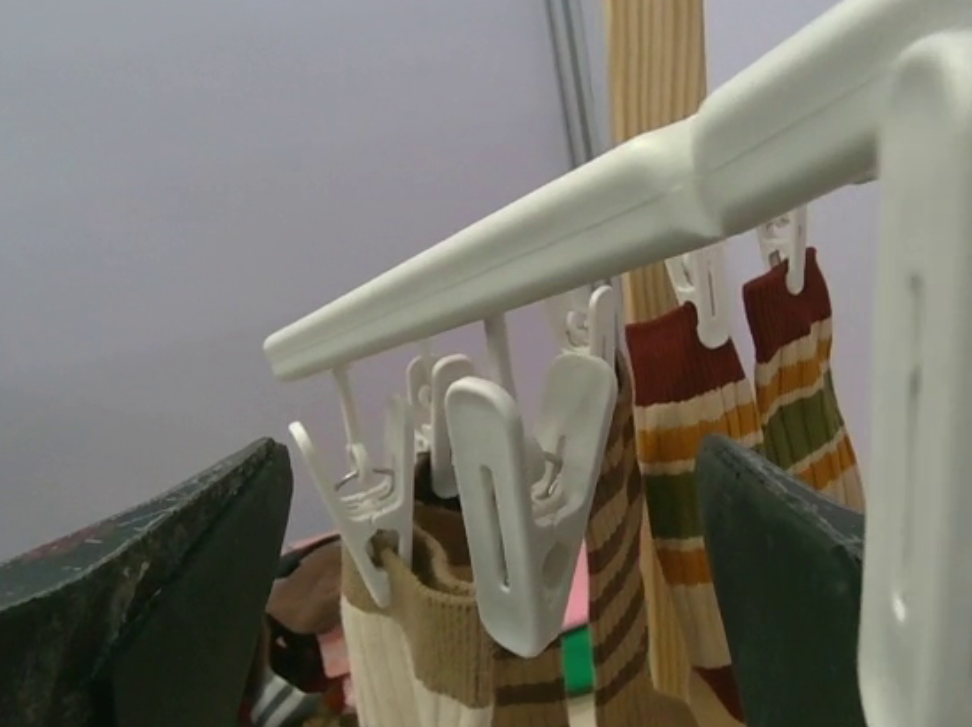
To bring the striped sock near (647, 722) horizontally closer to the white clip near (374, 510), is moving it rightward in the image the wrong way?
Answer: Yes
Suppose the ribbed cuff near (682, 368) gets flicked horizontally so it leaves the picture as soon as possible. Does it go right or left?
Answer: Right
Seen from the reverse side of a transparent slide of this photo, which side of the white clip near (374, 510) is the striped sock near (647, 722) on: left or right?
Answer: Left
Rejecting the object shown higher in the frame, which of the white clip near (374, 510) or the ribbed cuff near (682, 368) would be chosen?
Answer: The white clip
